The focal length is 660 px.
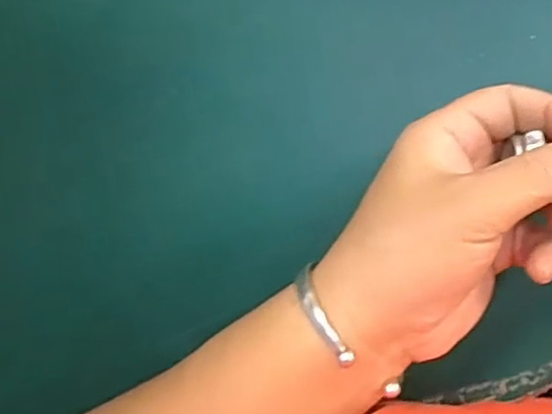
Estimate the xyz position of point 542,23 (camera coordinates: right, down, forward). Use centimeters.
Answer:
(12.5, -8.6, 29.0)

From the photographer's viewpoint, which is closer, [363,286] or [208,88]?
[363,286]

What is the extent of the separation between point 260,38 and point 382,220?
5.99 inches

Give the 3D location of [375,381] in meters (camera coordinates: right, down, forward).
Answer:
(0.037, 0.063, 0.247)

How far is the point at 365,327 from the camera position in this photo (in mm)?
228

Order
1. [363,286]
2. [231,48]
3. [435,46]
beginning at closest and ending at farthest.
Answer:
[363,286], [435,46], [231,48]

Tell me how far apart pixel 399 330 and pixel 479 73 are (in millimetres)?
142

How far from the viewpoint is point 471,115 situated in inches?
9.56

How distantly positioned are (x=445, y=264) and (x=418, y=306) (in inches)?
0.71

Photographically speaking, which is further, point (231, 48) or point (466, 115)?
point (231, 48)

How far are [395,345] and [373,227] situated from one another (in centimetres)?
4.4

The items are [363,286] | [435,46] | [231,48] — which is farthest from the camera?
[231,48]

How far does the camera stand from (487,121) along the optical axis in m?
0.24

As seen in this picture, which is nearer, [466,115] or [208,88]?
[466,115]

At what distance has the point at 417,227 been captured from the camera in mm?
218

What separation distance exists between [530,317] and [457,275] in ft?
0.32

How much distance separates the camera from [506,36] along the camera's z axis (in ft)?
0.97

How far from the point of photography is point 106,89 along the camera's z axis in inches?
14.22

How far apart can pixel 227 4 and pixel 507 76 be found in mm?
146

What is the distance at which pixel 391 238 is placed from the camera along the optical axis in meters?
0.22

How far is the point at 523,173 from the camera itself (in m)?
0.21

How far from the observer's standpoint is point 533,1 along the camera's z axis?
11.39 inches

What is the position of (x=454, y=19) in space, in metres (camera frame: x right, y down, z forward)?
(0.087, -0.091, 0.305)
